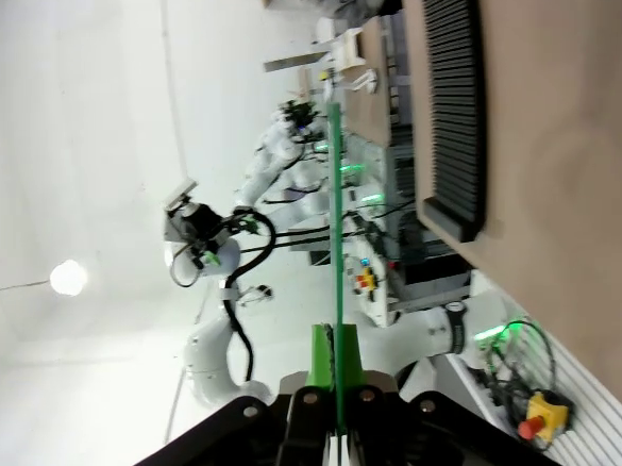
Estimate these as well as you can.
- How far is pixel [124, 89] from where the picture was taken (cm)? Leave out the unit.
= 428.6
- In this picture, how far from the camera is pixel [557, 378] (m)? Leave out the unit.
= 0.609
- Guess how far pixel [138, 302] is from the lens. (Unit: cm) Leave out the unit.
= 505.1
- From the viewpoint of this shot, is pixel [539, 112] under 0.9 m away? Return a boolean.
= true
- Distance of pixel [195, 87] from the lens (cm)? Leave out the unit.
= 445.1
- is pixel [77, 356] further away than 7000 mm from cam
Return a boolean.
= false
